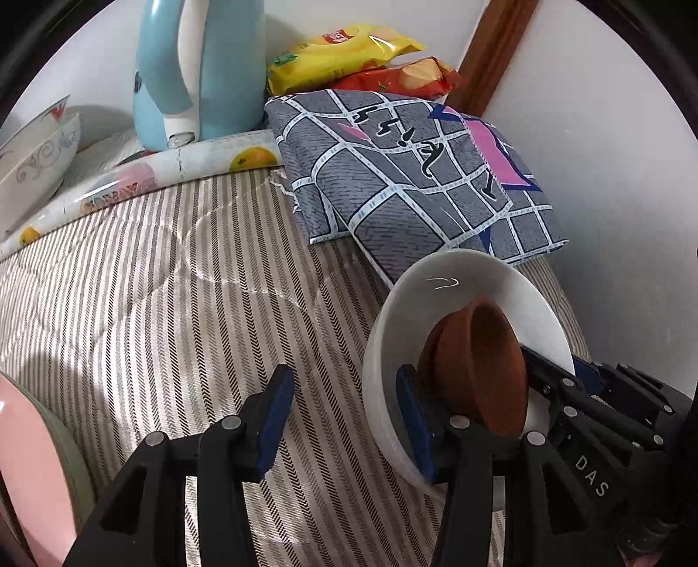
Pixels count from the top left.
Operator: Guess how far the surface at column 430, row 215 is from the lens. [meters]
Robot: Roughly 0.132 meters
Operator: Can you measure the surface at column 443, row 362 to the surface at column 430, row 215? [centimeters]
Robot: Roughly 7.9 centimeters
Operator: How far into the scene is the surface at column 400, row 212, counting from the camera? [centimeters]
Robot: Roughly 12.9 centimeters
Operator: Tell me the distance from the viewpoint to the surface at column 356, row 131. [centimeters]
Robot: Roughly 16.7 centimeters
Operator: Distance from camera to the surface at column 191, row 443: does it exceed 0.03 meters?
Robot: Yep
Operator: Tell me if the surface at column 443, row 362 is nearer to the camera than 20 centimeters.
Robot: Yep
